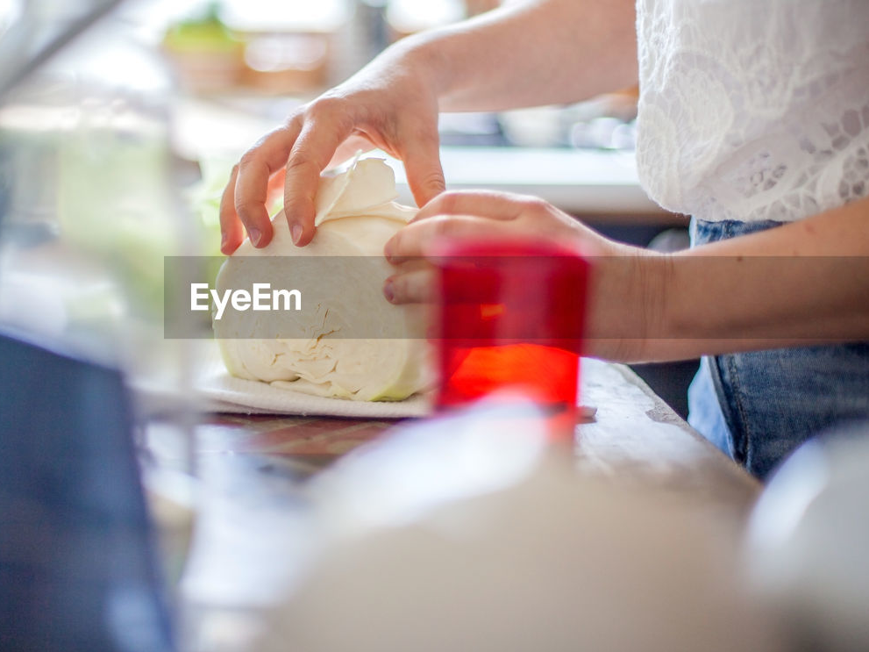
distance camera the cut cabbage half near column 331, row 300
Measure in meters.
0.964
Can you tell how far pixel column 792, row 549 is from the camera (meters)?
0.577
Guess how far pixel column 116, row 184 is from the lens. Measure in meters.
0.668
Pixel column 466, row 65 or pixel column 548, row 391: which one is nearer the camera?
pixel column 548, row 391
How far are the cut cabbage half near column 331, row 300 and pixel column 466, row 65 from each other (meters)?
0.303
